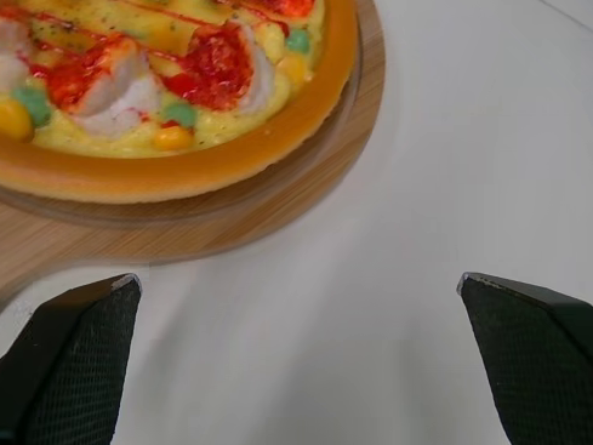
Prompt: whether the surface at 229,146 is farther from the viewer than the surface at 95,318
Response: yep

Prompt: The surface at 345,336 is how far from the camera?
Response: 0.169 m

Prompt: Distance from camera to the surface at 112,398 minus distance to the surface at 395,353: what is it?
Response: -0.089 m

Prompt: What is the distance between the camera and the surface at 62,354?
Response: 0.062 m

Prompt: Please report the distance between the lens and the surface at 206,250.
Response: 0.156 m

